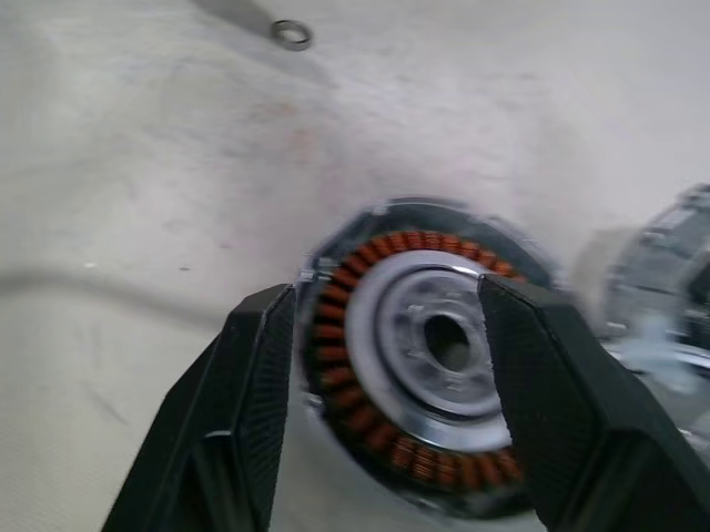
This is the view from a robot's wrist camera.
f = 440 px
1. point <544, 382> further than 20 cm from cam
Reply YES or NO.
NO
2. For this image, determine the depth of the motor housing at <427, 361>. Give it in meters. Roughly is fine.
Looks like 0.12 m.
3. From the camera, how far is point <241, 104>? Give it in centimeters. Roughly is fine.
19 cm from the camera.
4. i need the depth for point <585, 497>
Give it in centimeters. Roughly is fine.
6 cm.
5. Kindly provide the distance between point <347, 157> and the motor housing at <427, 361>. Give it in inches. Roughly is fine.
Close to 4 in.
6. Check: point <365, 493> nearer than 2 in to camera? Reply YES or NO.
NO
